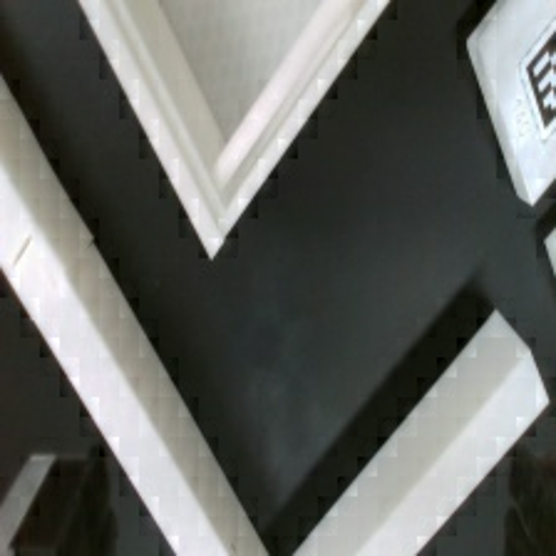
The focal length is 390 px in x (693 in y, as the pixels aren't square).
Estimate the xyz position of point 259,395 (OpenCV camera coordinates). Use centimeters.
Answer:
(-1.2, 3.8, 21.6)

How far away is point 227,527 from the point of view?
0.20 meters

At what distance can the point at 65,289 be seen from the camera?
0.17 meters

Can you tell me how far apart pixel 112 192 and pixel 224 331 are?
6.9cm

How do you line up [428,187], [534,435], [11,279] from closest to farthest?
[11,279] < [428,187] < [534,435]

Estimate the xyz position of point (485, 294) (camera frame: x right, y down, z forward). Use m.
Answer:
(0.109, 0.006, 0.210)

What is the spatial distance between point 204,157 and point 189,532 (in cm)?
10.8

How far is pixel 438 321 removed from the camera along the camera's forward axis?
212 mm

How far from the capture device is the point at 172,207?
198 millimetres

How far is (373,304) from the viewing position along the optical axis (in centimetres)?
21.0

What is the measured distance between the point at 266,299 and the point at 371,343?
5.9 centimetres

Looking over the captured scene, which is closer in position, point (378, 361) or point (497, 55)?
point (497, 55)

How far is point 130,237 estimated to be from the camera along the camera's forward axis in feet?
0.66

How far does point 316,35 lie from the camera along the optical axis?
134 mm

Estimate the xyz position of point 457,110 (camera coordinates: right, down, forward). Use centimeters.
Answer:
(8.7, -4.5, 19.4)

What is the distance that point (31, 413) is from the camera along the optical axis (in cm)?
21.5

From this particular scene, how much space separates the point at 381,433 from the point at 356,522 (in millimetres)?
32

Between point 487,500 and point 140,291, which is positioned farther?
point 487,500

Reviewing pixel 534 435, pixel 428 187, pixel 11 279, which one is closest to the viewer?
pixel 11 279

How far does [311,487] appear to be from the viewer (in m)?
0.23

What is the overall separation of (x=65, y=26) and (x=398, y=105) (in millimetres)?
159

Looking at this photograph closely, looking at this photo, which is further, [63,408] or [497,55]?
[63,408]

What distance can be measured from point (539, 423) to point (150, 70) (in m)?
0.23
